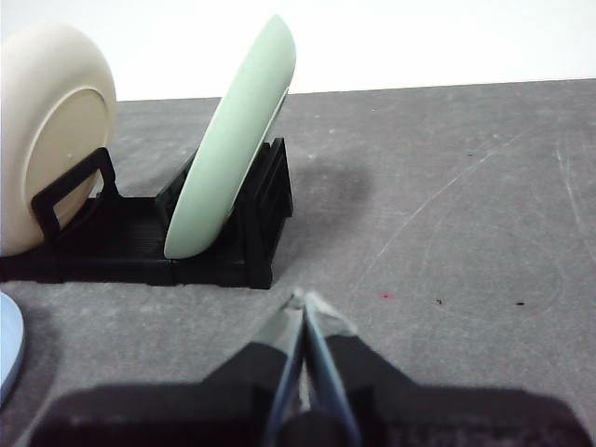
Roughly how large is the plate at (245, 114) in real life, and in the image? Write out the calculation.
Real size ≈ 17.2 cm
Opposite edges: (177, 258), (286, 27)
Size in pixels = √((286 − 177)² + (258 − 27)²) = 255 px
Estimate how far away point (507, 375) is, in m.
0.24
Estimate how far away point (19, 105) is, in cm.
27.1
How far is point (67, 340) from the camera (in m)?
0.29
